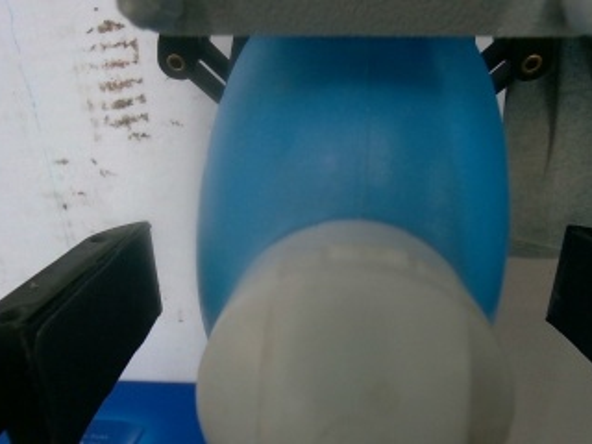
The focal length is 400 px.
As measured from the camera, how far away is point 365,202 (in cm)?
8.4

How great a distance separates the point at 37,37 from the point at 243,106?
0.231 m

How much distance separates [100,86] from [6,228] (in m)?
0.131

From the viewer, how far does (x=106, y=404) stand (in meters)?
0.303

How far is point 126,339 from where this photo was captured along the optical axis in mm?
100

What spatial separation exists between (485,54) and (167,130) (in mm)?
203

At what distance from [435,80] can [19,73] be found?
27.5 centimetres

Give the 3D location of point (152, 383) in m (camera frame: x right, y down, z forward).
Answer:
(-0.114, 0.129, 0.323)

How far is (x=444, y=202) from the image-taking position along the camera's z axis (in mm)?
88

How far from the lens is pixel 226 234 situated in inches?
3.09

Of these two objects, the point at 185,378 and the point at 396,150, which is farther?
the point at 185,378

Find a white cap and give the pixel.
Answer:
(350,352)

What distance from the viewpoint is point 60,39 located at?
0.821ft

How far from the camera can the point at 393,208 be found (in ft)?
0.283

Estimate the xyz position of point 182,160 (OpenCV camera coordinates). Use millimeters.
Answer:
(-74, -41, 265)

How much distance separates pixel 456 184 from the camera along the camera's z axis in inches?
3.49

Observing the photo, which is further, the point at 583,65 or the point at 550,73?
the point at 550,73
